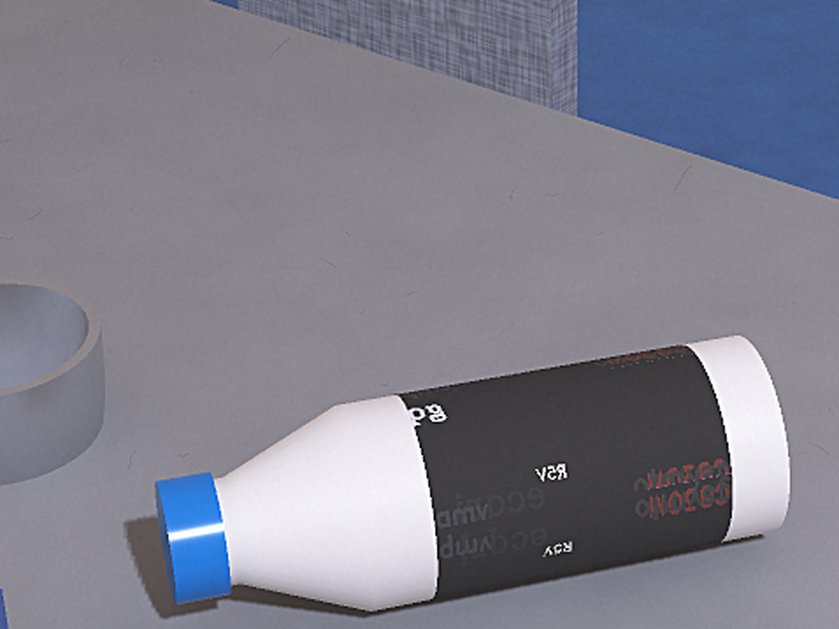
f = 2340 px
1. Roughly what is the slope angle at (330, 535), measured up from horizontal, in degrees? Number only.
69
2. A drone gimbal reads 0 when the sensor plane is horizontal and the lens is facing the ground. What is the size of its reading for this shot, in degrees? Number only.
58
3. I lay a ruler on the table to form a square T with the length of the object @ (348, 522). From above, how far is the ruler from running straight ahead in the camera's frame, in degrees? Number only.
14
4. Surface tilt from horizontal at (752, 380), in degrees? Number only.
22
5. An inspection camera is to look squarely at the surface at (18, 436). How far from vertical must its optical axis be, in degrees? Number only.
87
